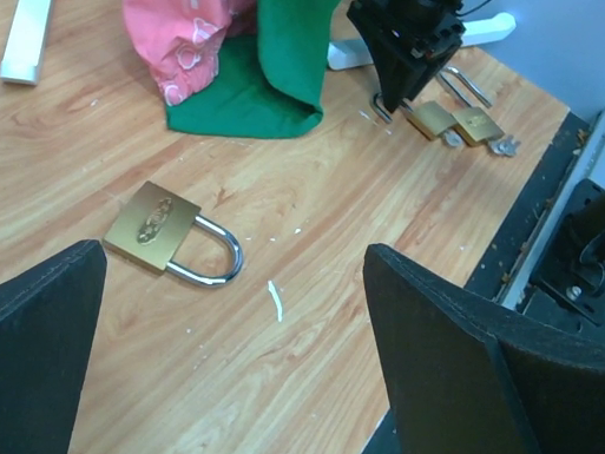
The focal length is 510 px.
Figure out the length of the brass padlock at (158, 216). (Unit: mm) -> 101 mm
